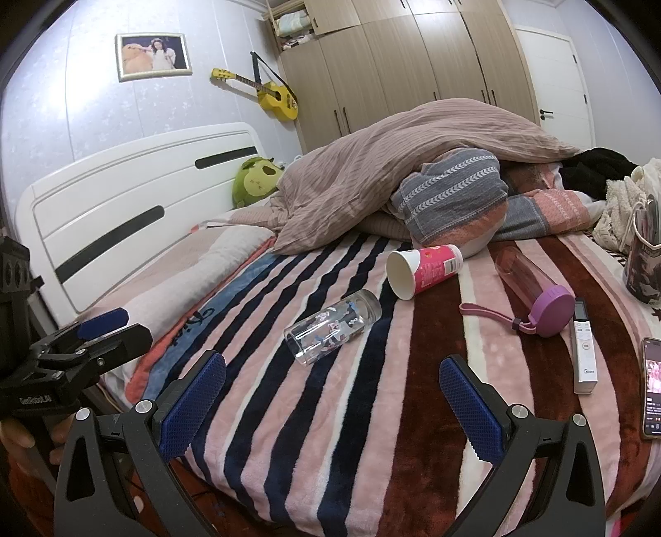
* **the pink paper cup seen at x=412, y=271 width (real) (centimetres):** 6.4
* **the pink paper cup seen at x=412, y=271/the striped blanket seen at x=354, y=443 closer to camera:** striped blanket
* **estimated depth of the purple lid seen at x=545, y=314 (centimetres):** 22.9
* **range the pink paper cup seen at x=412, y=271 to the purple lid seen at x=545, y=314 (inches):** 8.1
